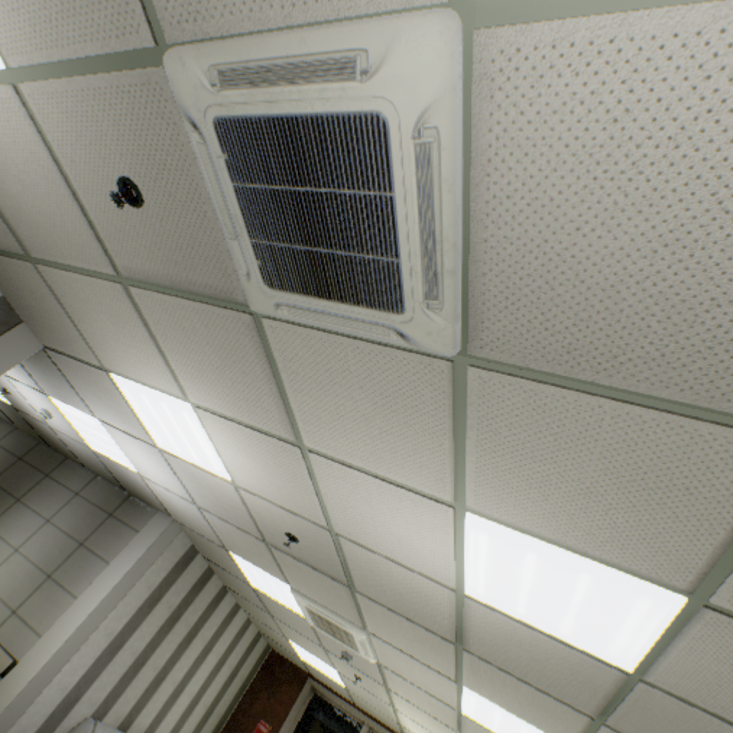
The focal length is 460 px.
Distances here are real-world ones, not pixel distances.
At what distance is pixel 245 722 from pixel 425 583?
7.80m

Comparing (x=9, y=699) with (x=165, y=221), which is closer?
(x=165, y=221)

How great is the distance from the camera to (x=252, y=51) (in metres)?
1.32

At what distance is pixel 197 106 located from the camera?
150 cm

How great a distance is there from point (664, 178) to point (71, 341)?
4.02 metres

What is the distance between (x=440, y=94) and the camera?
1.15 metres

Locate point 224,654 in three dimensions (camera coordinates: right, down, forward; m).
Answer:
(-2.49, 5.05, 7.85)

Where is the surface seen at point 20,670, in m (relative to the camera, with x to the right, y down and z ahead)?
(-3.78, 3.32, 4.79)

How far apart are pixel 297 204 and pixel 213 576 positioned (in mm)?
7081

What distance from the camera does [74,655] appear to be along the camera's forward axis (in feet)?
16.9

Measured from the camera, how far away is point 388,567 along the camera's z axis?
3.35 m

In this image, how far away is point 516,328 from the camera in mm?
1514

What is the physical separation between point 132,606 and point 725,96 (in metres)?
7.10

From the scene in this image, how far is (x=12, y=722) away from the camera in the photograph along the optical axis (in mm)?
4634

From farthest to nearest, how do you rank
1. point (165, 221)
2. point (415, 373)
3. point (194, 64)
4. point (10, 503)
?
point (10, 503), point (165, 221), point (415, 373), point (194, 64)

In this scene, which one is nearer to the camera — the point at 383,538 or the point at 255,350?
the point at 255,350

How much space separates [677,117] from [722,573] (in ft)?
5.41

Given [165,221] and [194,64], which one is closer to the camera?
[194,64]

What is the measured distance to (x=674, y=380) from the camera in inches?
53.9

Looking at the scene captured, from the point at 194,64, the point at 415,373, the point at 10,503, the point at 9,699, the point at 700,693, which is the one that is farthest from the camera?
the point at 10,503

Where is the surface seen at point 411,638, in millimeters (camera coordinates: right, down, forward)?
(400, 2467, 4143)

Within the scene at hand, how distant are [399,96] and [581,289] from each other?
28.0 inches

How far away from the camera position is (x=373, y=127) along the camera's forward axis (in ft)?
4.15
